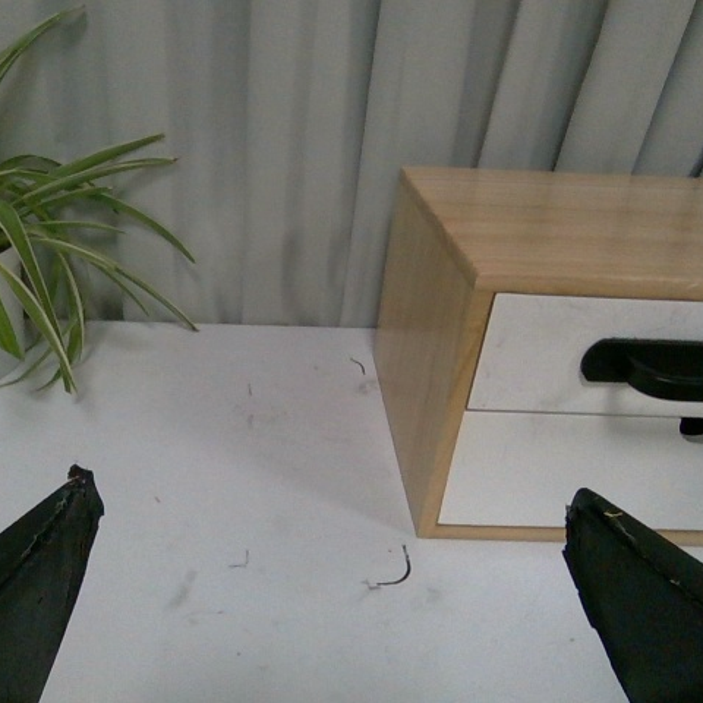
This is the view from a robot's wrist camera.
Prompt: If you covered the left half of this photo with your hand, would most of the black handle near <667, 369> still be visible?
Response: yes

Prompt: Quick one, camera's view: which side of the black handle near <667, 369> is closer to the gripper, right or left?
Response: left

